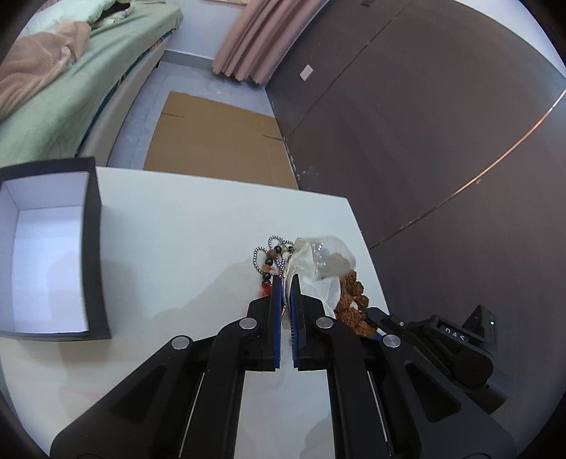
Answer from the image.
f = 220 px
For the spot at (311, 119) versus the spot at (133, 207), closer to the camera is the spot at (133, 207).
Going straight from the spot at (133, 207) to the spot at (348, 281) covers 20.5 centimeters.
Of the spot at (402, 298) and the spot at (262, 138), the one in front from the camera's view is the spot at (402, 298).
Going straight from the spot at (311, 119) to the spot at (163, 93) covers 81.7 centimeters.
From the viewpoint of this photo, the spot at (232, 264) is 19.1 centimeters away.
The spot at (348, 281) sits 18.4 centimeters from the camera.
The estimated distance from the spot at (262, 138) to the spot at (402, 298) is 98.3 centimeters.
